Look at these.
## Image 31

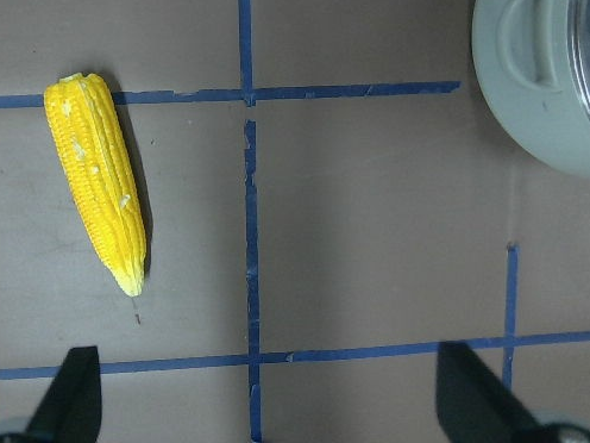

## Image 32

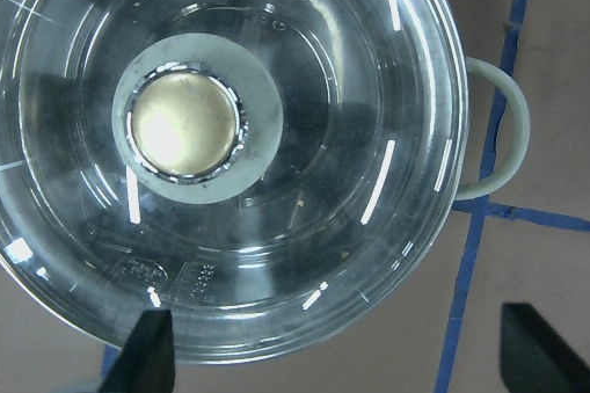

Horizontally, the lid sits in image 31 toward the right.
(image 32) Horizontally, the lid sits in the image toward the left.
